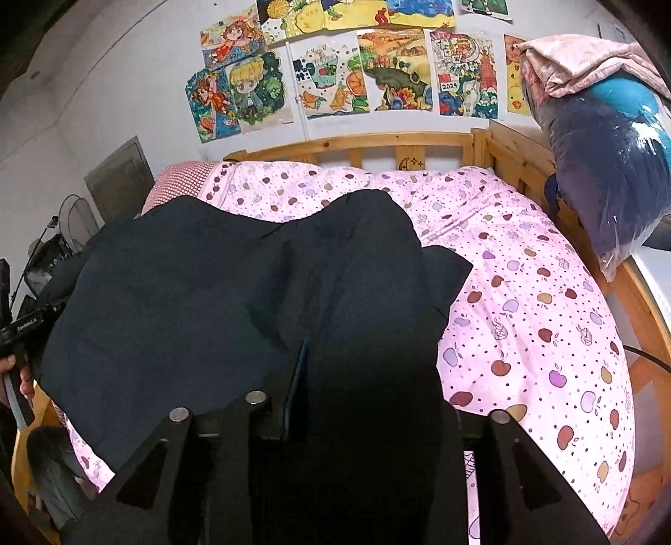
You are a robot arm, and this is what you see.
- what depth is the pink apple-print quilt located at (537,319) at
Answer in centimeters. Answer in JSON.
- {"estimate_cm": 20.2}
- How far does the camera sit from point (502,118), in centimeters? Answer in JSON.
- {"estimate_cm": 72.4}
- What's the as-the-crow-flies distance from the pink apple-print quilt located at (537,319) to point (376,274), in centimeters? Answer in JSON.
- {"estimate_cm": 18.6}
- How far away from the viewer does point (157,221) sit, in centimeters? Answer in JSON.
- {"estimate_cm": 22.6}
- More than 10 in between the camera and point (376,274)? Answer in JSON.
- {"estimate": false}
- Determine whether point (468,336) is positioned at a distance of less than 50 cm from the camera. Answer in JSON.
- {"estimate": true}
